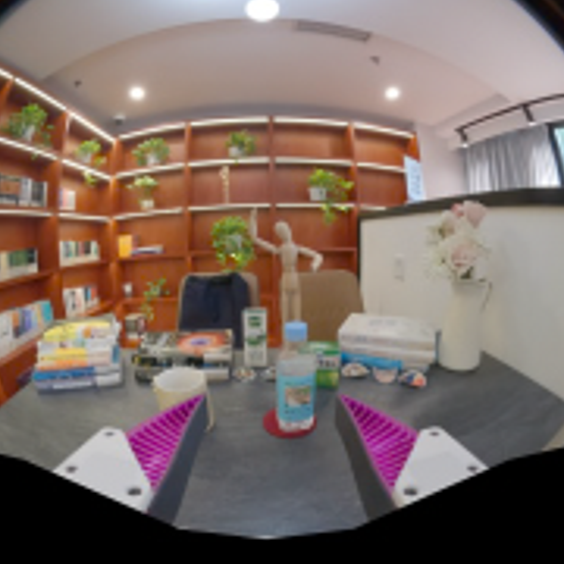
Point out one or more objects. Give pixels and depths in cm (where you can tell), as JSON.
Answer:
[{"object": "tissue box", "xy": [386, 343], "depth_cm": 57.0}, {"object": "white cup", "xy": [180, 390]}, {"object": "clear water bottle", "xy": [296, 386]}, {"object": "grey table", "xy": [261, 480], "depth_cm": 27.6}, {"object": "red coaster", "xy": [289, 433], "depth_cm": 37.0}]

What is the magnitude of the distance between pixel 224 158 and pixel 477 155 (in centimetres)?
270.2

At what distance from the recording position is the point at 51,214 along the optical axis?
136.3 cm

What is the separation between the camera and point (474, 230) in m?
0.49

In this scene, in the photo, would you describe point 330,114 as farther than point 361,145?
No

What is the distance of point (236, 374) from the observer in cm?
57.3

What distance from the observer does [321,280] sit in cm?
124.5

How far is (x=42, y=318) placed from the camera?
1.37 metres

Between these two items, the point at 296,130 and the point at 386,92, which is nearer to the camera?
the point at 386,92

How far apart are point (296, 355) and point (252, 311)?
25.4cm

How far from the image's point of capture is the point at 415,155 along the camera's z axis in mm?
2467

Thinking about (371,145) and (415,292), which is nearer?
(415,292)

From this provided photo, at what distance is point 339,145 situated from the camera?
2564mm

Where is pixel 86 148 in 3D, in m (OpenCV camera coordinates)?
(-1.687, -1.191, 1.703)

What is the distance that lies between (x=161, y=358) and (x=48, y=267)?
172.3cm

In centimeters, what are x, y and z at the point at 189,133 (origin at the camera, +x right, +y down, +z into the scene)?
(-85.6, -142.3, 221.4)

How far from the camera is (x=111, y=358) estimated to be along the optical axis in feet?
1.71

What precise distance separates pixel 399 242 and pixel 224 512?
111.7 cm
